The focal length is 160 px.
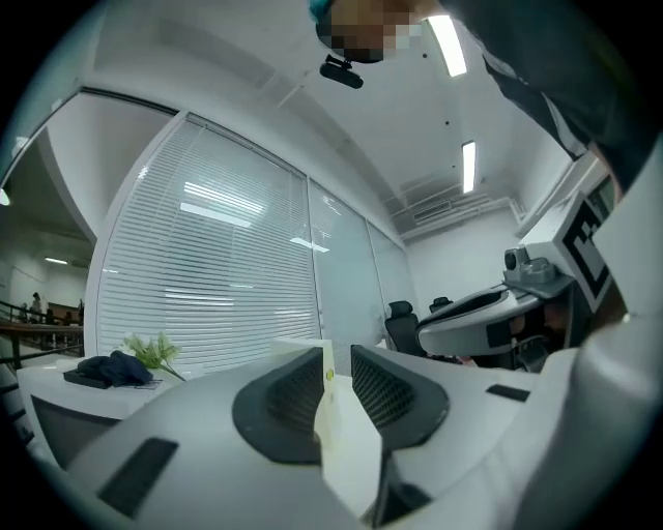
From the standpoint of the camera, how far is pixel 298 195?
110.9 centimetres

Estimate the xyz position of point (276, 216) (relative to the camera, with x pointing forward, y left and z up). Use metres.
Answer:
(0.913, 0.355, 0.313)

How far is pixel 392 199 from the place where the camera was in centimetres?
273.0

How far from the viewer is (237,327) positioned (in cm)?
61.1

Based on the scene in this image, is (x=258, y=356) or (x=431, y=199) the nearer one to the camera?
(x=258, y=356)

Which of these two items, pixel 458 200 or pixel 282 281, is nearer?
pixel 282 281

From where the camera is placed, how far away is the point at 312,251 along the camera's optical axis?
1.084 meters

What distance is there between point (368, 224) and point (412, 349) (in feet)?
5.031

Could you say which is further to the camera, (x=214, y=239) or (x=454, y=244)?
(x=454, y=244)

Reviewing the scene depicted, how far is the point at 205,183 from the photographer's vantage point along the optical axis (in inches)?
24.01

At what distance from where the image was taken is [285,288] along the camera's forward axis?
853 millimetres

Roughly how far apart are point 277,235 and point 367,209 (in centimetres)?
141.9

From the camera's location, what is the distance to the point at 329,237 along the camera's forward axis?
1.264 meters

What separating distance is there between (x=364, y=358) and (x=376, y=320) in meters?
1.562

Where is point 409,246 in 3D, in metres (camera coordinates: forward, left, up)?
(2.985, -1.554, 0.414)

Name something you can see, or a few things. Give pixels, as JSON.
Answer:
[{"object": "box", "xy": [301, 348]}]

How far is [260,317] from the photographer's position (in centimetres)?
70.6

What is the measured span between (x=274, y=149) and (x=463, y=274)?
11.111ft
